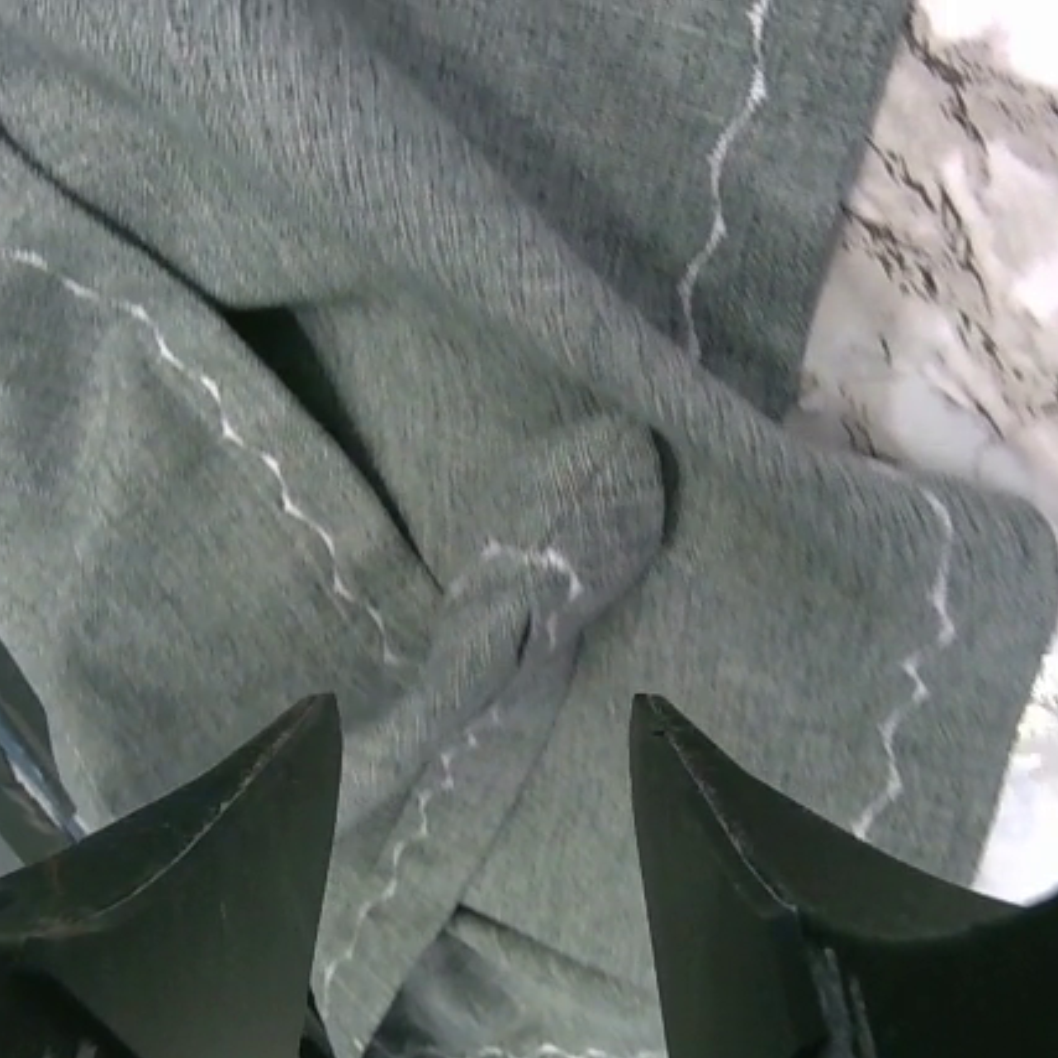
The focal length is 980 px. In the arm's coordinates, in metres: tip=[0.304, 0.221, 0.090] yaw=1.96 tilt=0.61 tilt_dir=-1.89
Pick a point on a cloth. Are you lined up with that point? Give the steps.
Cloth: at (298, 343)
Where the gripper would land if it went straight down: (613, 582)
Error right in the image ~ -0.085 m
Error up in the image ~ 0.034 m
Image right, in the arm's axes = (cos(yaw), sin(yaw)) = (cos(1.96), sin(1.96)) = (-0.379, 0.925)
Image up, in the arm's axes = (-sin(yaw), cos(yaw)) = (-0.925, -0.379)
Move = error right * image right + error up * image up = -0.085 * (-0.379, 0.925) + 0.034 * (-0.925, -0.379) = (0.001, -0.092) m
Goal = tip + move = (0.304, 0.221) + (0.001, -0.092) = (0.305, 0.129) m
Length of the move = sqrt(0.001**2 + (-0.092)**2) = 0.092 m
Lined up (within 0.02 m)? 0.092 >= 0.02, so no
